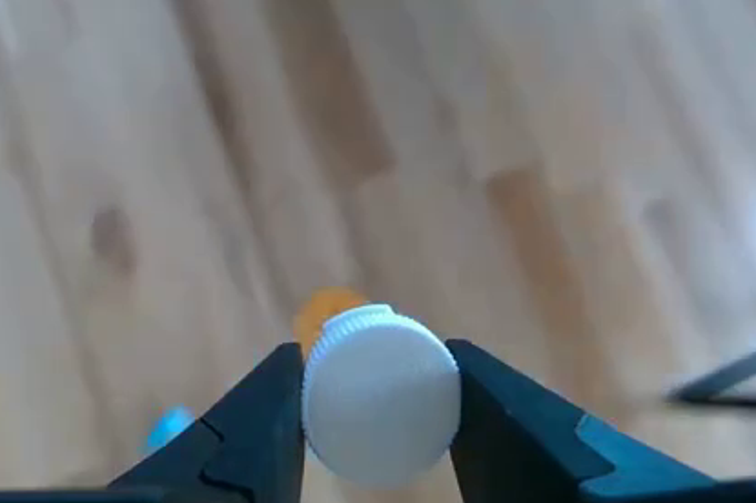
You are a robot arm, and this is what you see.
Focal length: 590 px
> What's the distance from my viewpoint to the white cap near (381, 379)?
0.092 m
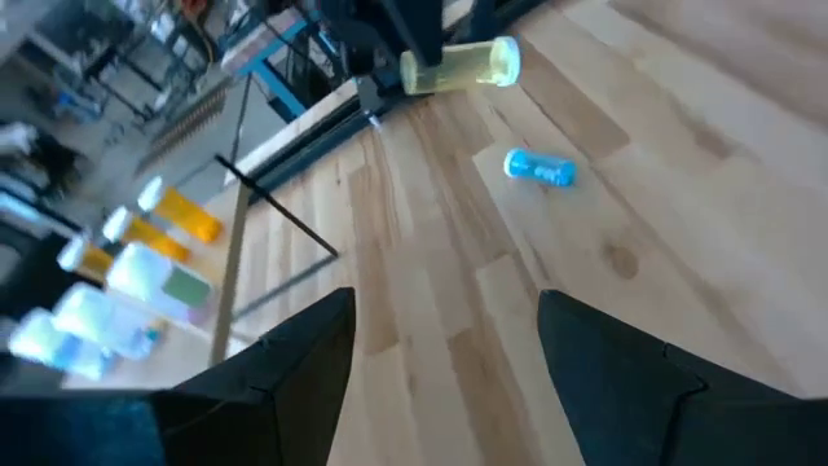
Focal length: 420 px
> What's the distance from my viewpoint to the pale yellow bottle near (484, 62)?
0.216 m
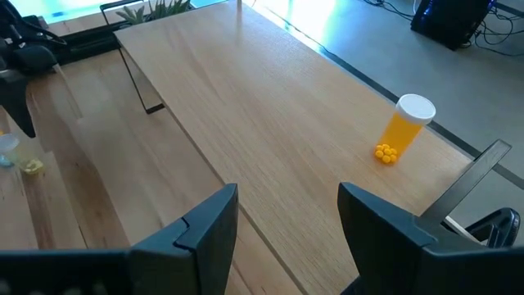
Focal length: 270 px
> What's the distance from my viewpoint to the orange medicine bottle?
0.190 m
